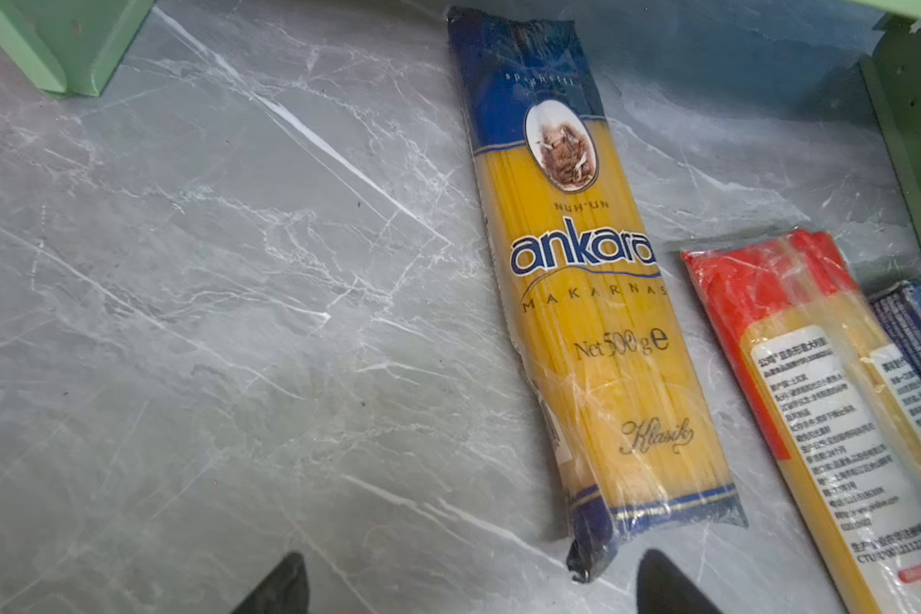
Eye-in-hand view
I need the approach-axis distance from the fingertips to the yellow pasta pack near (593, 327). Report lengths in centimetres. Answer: About 9.7 cm.
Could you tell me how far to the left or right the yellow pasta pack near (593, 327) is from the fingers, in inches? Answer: Right: 2.0 in.
